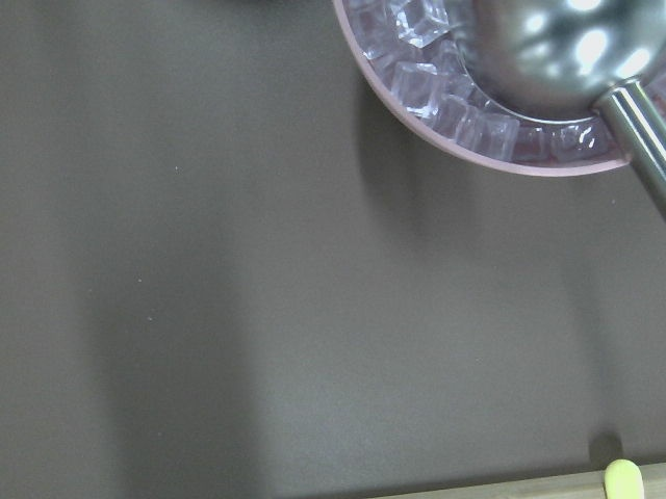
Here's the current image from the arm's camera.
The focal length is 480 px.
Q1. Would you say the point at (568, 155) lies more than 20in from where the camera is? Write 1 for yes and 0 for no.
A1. 0

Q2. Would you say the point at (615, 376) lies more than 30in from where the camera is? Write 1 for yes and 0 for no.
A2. 0

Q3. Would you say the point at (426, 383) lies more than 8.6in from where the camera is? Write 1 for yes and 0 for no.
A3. 1

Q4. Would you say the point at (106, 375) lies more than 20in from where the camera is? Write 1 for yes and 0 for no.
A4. 0

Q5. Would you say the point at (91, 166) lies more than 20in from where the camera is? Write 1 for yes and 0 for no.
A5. 0

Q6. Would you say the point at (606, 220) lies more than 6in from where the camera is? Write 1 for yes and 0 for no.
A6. 1

